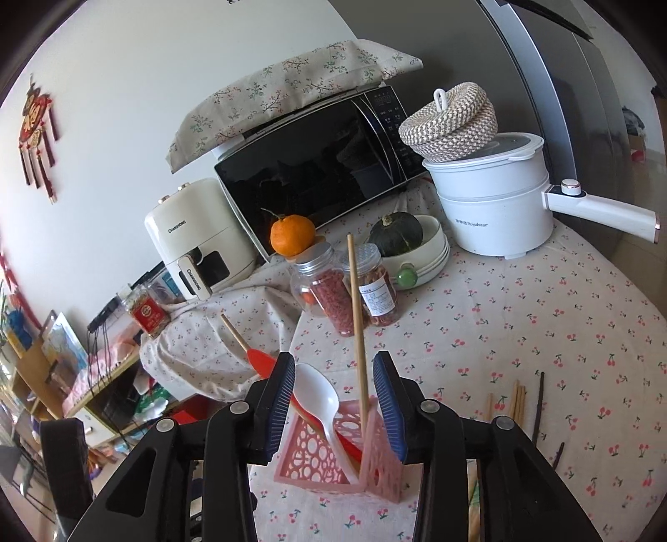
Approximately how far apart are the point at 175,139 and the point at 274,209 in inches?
10.51

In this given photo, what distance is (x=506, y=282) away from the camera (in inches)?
13.13

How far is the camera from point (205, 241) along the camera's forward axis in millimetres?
557

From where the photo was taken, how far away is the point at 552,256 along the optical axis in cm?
31.1

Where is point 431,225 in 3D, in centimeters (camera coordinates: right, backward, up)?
(17.5, -43.5, 12.4)

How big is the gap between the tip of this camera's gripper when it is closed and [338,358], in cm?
26.4

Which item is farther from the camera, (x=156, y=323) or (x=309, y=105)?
(x=156, y=323)

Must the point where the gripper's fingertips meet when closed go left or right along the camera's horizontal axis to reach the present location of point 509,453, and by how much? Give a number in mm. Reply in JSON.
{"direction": "right", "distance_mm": 48}

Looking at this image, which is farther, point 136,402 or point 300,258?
point 136,402

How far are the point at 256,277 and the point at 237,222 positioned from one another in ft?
0.552

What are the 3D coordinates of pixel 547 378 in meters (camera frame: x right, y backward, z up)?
(0.228, -0.194, -0.092)

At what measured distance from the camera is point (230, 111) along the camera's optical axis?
1.264ft

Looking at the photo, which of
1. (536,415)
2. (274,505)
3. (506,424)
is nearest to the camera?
(506,424)

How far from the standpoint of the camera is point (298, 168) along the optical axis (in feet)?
1.622

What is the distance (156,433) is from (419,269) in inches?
15.61

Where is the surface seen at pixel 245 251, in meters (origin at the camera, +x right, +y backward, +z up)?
(-0.236, -0.638, 0.109)

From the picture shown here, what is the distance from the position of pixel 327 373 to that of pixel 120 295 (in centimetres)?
95.1

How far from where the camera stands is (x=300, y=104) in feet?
1.393

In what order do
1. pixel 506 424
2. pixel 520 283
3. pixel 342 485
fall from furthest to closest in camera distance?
pixel 520 283, pixel 342 485, pixel 506 424

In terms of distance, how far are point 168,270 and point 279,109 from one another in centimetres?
49.7

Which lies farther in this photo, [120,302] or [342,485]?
[120,302]

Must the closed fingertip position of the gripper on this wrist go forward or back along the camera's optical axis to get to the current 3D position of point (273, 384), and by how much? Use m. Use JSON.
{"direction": "back", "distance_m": 0.039}

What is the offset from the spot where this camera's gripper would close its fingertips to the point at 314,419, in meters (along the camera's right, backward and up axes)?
(-0.019, -0.068, -0.069)

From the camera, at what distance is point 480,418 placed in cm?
21.0

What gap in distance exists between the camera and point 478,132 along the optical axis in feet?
0.882

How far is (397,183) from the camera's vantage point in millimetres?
556

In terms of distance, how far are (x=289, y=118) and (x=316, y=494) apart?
0.637 m
